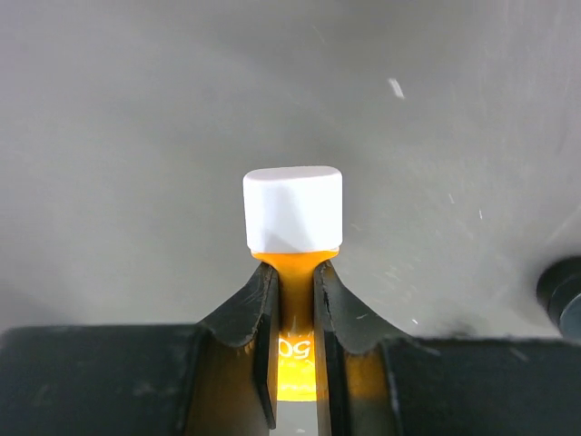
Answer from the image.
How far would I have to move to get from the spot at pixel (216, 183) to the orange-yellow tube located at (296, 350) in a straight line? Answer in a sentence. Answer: The distance separating the spot at pixel (216, 183) and the orange-yellow tube located at (296, 350) is roughly 15.0 cm.
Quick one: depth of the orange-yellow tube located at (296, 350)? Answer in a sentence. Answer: The range from the camera to the orange-yellow tube located at (296, 350) is 12.8 cm.
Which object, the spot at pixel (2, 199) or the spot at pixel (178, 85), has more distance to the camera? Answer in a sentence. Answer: Between the spot at pixel (2, 199) and the spot at pixel (178, 85), the object deeper in the scene is the spot at pixel (2, 199).
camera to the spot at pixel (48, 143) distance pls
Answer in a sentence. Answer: From the lens, the spot at pixel (48, 143) is about 27.6 cm away.
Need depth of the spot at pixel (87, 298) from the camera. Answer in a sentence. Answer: The range from the camera to the spot at pixel (87, 298) is 32.2 cm.
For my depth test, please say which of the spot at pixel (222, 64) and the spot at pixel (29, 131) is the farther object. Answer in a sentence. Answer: Of the spot at pixel (222, 64) and the spot at pixel (29, 131), the more remote from the camera is the spot at pixel (29, 131).
